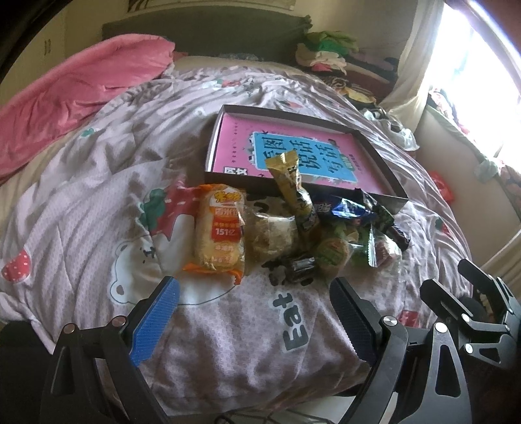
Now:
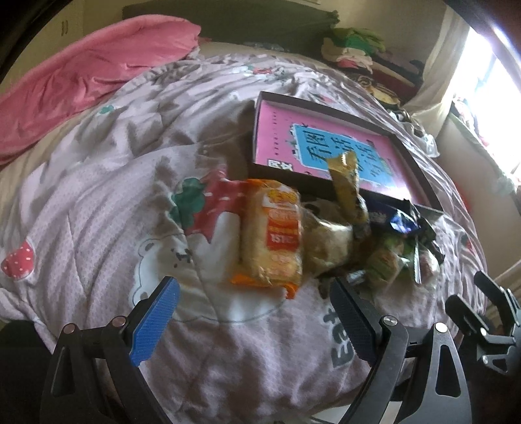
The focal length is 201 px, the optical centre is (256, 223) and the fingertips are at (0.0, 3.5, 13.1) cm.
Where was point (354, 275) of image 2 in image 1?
[301, 262]
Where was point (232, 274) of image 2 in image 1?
[185, 263]
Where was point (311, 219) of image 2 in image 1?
[250, 213]
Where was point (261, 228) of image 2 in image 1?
[208, 224]
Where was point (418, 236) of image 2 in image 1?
[376, 223]
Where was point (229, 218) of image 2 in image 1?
[185, 219]
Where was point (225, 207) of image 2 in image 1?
[181, 210]
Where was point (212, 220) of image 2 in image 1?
[171, 222]
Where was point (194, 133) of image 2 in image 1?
[162, 149]
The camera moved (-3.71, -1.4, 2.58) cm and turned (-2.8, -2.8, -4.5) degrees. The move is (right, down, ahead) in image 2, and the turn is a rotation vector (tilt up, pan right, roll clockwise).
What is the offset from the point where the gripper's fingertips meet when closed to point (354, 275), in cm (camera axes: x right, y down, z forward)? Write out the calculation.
Same point in image 1: (301, 262)
Lens distortion: too large to triangulate
Depth by eye ≈ 15.8 cm
Right of the camera ≈ 8.7 cm
Down from the camera ≈ 4.6 cm
Offset = (right, down, depth) − fingertips = (8.7, 4.6, 15.8) − (0.0, 3.5, 13.1) = (8.7, 1.1, 2.7) cm
Between the fingers? no
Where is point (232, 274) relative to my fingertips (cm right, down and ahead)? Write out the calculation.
Same point in image 1: (185, 263)
Lens distortion: too large to triangulate
Depth by eye ≈ 14.4 cm
Right of the camera = (x − centre x) × depth ÷ focal length = (232 − 256) × 14.4 ÷ 201 = -1.7 cm
Down from the camera = (y − centre y) × depth ÷ focal length = (274 − 223) × 14.4 ÷ 201 = 3.7 cm
Offset = (right, down, depth) − fingertips = (-1.7, 3.7, 14.4) − (0.0, 3.5, 13.1) = (-1.7, 0.2, 1.3) cm
Between the fingers? maybe
